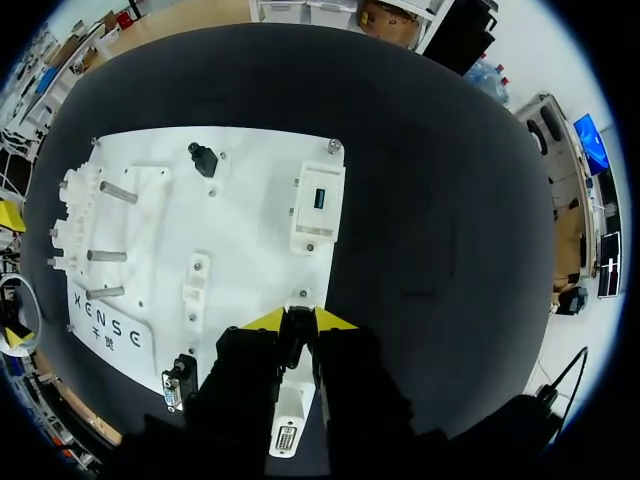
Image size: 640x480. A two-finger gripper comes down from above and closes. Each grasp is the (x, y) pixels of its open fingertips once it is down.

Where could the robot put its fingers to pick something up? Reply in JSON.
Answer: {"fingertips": [[279, 200], [353, 211]]}

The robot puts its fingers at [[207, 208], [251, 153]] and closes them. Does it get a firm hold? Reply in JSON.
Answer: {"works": false, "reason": "slips"}

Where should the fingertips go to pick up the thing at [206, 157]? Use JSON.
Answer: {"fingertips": [[191, 195], [232, 142]]}

